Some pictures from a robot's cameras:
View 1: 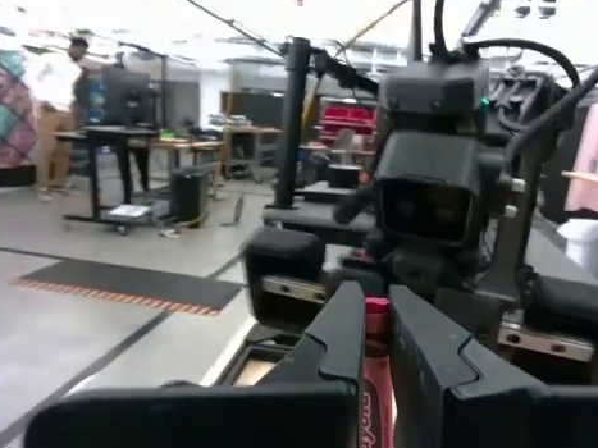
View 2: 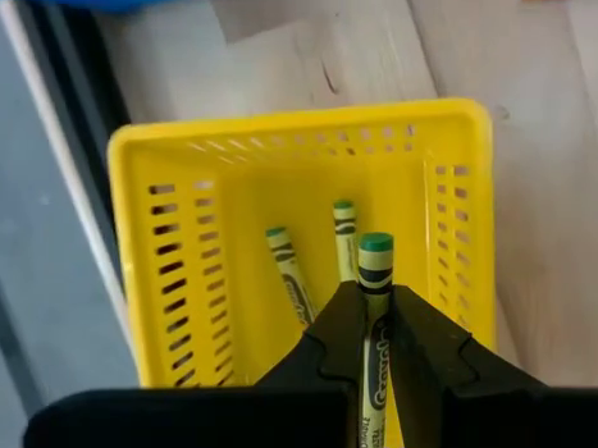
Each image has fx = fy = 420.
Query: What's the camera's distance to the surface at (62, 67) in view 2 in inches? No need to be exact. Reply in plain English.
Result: Around 7 inches.
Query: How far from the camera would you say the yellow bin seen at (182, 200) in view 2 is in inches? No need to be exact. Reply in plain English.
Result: About 6 inches from the camera.
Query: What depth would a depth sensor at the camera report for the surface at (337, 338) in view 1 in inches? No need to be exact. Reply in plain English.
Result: The surface at (337, 338) in view 1 sits about 3 inches away.
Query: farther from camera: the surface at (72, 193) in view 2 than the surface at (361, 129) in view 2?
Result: Yes
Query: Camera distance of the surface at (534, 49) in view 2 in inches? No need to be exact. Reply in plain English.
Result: Its depth is about 6 inches.
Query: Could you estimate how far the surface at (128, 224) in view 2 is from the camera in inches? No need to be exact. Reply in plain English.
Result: Roughly 5 inches from the viewpoint.
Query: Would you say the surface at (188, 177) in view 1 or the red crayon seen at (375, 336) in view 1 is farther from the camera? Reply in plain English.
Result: The surface at (188, 177) in view 1 is the farther one.
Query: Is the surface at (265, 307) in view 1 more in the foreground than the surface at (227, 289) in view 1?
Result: Yes
